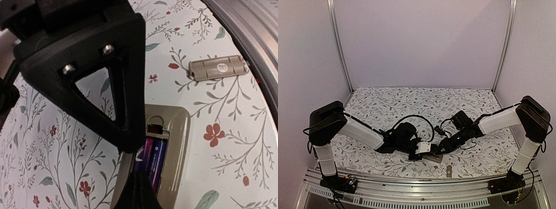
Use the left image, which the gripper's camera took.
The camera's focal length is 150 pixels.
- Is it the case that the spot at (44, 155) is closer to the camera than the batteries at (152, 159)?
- no
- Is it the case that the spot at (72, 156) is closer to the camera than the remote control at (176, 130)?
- no
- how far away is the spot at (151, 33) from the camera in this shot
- ~18.1 centimeters
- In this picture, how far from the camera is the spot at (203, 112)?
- ~12.0 centimeters
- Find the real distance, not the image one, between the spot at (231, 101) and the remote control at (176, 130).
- ~6.1 centimeters
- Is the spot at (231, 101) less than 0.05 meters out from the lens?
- no
